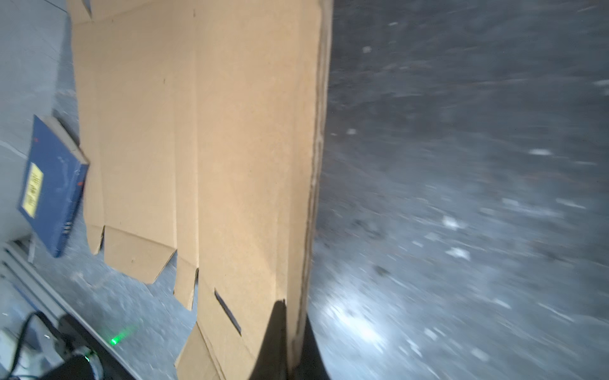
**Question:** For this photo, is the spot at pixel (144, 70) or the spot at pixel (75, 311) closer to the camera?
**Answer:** The spot at pixel (144, 70).

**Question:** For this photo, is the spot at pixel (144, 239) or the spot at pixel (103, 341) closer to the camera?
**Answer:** The spot at pixel (144, 239).

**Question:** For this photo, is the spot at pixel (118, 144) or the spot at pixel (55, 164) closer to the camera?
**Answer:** The spot at pixel (118, 144).

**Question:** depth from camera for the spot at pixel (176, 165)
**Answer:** Around 24.9cm.

